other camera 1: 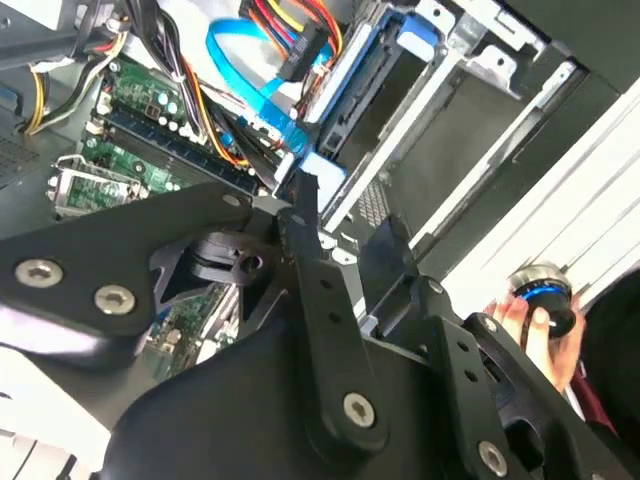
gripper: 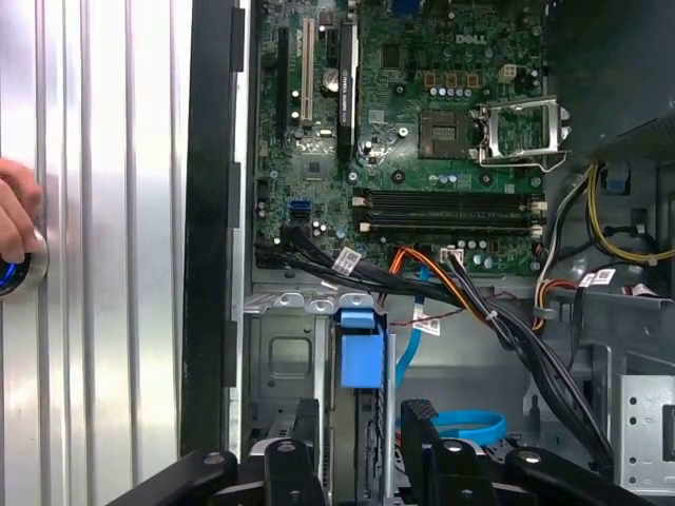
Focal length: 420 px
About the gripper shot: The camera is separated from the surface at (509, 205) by 34.9 centimeters.
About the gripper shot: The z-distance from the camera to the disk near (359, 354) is 21.4 centimeters.
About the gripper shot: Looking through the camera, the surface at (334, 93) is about 35.2 centimeters away.
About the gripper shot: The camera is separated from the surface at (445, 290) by 31.2 centimeters.
